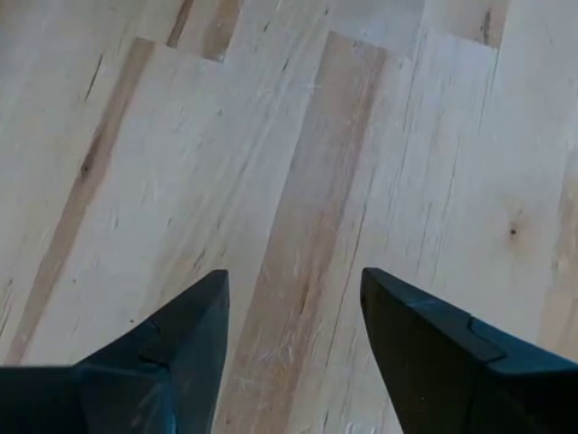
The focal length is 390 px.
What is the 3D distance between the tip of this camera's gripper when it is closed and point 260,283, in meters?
0.060

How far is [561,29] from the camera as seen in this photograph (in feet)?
0.708

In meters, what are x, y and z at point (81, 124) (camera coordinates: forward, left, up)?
(0.165, 0.092, 0.041)

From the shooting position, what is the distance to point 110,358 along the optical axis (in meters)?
0.058

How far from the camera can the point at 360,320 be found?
0.172 meters

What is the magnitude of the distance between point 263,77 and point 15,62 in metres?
0.112

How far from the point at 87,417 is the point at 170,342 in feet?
0.092

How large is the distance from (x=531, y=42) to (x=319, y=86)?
0.117 m

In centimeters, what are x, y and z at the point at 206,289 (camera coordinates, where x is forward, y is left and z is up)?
(9.0, 1.9, -1.7)

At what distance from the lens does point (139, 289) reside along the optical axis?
15.8 centimetres

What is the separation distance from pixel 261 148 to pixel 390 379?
11.6cm

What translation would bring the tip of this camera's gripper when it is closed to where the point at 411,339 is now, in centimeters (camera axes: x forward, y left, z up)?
(-3.0, -2.2, -0.5)

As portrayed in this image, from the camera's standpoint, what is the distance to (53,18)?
0.171 metres

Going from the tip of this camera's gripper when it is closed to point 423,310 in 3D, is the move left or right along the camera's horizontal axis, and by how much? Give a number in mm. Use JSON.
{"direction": "right", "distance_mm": 24}

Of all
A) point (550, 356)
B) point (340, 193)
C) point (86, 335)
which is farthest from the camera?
point (340, 193)

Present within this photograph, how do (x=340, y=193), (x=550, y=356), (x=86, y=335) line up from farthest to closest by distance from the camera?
(x=340, y=193)
(x=86, y=335)
(x=550, y=356)

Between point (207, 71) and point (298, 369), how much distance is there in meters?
0.139

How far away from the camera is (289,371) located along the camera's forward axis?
163mm

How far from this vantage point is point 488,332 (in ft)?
0.233

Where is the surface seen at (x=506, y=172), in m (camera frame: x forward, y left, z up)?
(0.196, -0.105, 0.021)

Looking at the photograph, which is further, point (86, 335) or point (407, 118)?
point (407, 118)

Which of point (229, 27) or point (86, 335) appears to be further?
point (229, 27)

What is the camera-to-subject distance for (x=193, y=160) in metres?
0.171

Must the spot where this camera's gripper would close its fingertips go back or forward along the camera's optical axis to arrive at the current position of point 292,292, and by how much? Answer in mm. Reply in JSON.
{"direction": "forward", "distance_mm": 59}

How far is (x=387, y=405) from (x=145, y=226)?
12.8cm

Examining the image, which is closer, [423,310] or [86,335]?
[423,310]

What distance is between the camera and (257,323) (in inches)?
6.47
